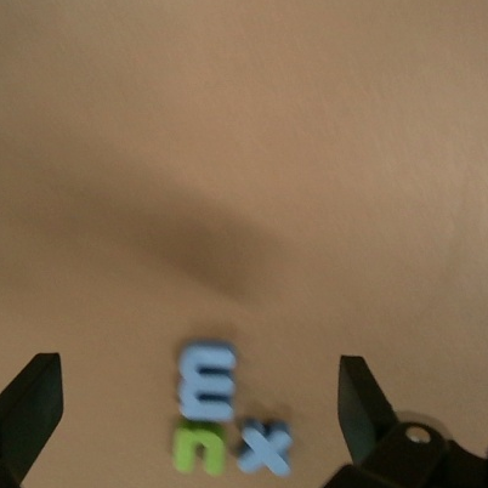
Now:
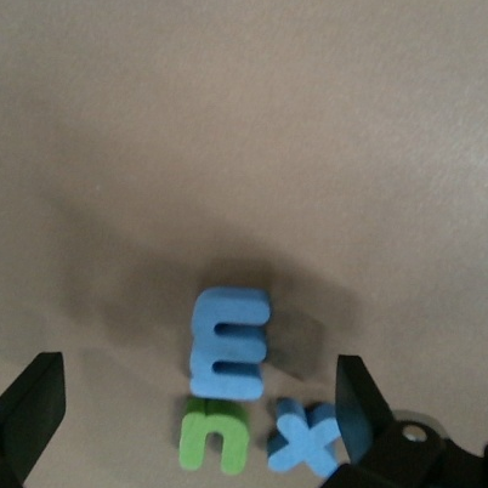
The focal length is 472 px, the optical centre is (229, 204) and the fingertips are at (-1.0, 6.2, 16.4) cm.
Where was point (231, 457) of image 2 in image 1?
[212, 461]
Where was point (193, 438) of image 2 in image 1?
[184, 449]
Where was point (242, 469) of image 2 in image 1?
[221, 471]
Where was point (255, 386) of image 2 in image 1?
[228, 411]
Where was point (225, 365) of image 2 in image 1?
[205, 396]
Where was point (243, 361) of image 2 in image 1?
[218, 393]
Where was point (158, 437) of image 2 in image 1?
[157, 448]
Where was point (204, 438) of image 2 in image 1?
[192, 448]
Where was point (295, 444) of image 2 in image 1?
[258, 452]
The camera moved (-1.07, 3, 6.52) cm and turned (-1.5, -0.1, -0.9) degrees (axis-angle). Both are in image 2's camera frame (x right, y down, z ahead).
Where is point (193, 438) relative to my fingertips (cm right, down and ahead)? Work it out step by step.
Match in image 1: (184, 449)
Lens distortion: small, but the point shifts too little to triangulate reliably
Estimated depth ≈ 15.6 cm
Right of the camera = (x - centre x) * depth / focal length = (193 - 229) * 15.6 / 472 = -1.2 cm
Down from the camera = (y - centre y) * depth / focal length = (438 - 204) * 15.6 / 472 = 7.7 cm
Offset = (right, down, depth) - fingertips = (-1.2, 7.7, 15.6) - (-1.0, 6.2, 16.4) = (-0.2, 1.5, -0.8) cm
Would closing now pinch that exact spot? maybe
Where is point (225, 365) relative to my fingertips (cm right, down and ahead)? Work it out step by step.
Match in image 1: (205, 396)
Lens distortion: small
Corrected for the turn = (205, 396) rotated by (1.5, 0.1, 0.9) degrees = (203, 381)
Parallax in x = 203 - 225 = -22 px
Pixels from centre = 203 - 229 = -26 px
Depth = (focal length * move right - pixels from centre * move ahead) / parallax = (472 * (-1.07) - (-26) * 6.52) / (-22) = (-505.04 - (-169.52)) / (-22) = -335.52 / (-22) = 15.3 cm
Right of the camera = (x - centre x) * depth / focal length = (225 - 229) * 15.3 / 472 = -0.1 cm
Down from the camera = (y - centre y) * depth / focal length = (365 - 204) * 15.3 / 472 = 5.2 cm
Offset = (right, down, depth) - fingertips = (-0.1, 5.2, 15.3) - (-1.0, 6.2, 16.4) = (0.9, -1.0, -1.1) cm
Would closing now pinch that exact spot? maybe
